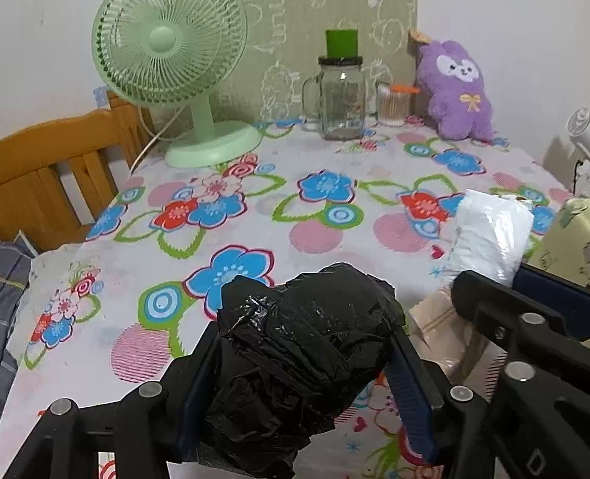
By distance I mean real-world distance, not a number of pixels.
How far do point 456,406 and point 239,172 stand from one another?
0.43m

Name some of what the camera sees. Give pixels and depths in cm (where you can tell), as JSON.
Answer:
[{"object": "wooden headboard", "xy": [35, 184], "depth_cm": 61.7}, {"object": "glass jar", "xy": [342, 102]}, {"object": "flowered tablecloth", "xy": [247, 205], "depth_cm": 37.8}, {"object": "purple plush", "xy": [456, 90], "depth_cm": 47.3}, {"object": "green fan", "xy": [170, 55], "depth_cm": 33.3}]

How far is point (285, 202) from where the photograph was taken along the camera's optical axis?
14.84 inches

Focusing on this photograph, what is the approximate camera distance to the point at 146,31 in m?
0.30

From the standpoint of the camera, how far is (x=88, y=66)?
1.635 ft

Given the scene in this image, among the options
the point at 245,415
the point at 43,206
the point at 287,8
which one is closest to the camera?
the point at 245,415

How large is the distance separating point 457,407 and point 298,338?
0.160 ft

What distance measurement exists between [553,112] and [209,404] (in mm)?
966

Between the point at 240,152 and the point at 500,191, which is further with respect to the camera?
the point at 240,152

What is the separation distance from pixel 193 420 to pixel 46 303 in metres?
0.49

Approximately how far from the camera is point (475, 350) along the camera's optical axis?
0.11m

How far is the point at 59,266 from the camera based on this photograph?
45.7 centimetres

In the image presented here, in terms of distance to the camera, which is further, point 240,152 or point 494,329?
point 240,152

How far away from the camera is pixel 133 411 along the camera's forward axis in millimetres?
61

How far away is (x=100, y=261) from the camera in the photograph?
0.32 metres

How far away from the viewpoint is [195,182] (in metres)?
0.44

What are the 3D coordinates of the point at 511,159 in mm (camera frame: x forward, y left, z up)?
(443, -367, 138)

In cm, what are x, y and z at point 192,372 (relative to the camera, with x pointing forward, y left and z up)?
(7.9, 2.8, -3.6)
